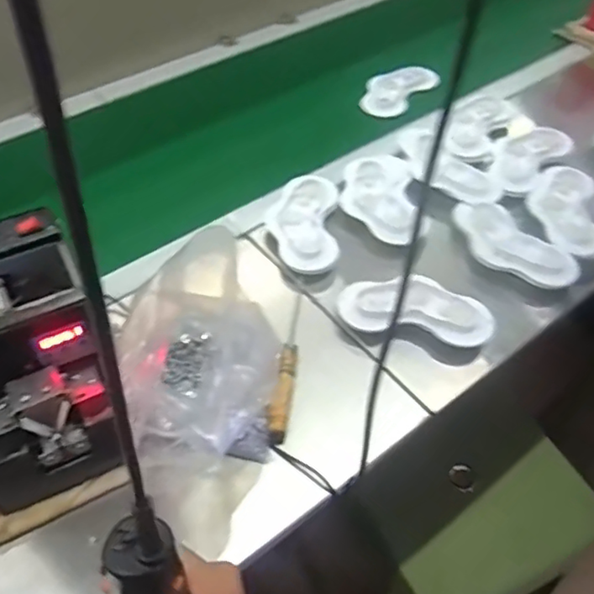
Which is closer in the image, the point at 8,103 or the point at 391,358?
the point at 391,358

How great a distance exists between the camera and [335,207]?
71.3cm

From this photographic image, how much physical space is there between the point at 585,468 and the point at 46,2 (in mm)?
1333

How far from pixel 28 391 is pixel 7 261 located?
0.362ft

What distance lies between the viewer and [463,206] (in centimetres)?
71.2

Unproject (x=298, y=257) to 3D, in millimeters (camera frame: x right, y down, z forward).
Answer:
(2, -43, 651)

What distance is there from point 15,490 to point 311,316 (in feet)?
1.05

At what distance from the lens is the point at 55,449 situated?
0.44 meters

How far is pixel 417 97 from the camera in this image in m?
0.93

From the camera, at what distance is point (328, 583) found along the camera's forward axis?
1.10 m

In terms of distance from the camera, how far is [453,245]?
0.70 metres

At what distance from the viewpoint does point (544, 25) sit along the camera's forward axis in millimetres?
1211

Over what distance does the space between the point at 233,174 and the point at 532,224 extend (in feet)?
1.30

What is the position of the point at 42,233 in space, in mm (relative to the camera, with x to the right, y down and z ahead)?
(-206, -52, 480)

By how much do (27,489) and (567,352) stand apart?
41.05 inches

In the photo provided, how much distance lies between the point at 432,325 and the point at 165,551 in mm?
378

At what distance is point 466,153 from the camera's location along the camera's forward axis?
2.603ft

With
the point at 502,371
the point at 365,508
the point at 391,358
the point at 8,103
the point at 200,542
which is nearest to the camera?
the point at 200,542

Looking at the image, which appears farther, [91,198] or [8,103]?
[8,103]

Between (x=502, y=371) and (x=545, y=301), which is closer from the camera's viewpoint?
(x=545, y=301)

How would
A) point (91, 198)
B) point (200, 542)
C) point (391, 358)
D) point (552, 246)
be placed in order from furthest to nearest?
point (91, 198), point (552, 246), point (391, 358), point (200, 542)

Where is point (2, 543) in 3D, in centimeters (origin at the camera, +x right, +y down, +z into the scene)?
(-23.5, 19.7, 46.5)

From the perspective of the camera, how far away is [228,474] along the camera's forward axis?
1.723ft
